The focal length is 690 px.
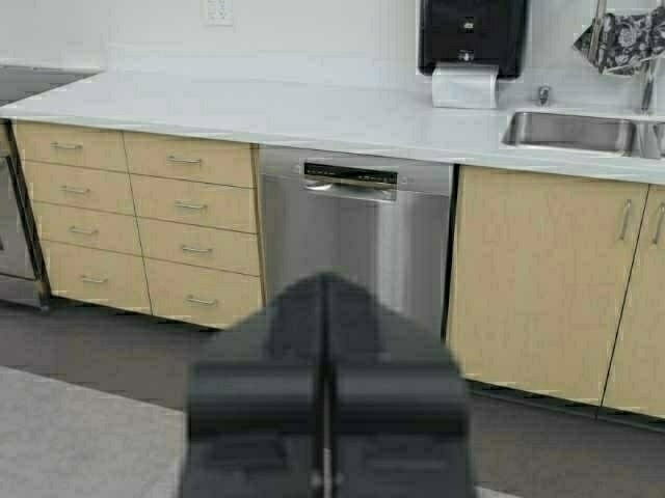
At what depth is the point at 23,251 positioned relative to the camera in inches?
92.36

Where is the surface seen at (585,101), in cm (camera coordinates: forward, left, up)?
(200.3, -72.7, 49.1)

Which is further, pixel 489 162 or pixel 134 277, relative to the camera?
pixel 134 277

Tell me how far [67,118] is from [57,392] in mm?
826

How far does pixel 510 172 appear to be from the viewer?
5.409 feet

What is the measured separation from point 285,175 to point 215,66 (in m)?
0.735

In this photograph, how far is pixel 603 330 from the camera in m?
1.741

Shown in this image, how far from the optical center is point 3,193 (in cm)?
225.5

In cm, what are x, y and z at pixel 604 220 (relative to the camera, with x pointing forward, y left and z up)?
(161.5, -63.0, 11.6)

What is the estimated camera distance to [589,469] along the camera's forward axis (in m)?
1.763

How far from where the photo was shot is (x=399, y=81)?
216.1 centimetres

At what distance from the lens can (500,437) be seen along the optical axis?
1873 mm

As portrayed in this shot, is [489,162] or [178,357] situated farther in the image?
[178,357]

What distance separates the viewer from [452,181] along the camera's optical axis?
170.4 centimetres

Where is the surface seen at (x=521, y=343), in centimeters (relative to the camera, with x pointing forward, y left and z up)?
(184.6, -49.7, -19.9)

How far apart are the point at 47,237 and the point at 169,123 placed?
2.366 feet

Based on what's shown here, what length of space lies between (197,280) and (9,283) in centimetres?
77.9

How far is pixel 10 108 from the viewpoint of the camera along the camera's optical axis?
212.9 cm

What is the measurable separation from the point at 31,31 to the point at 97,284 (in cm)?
104.0

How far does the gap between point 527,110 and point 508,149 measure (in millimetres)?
379
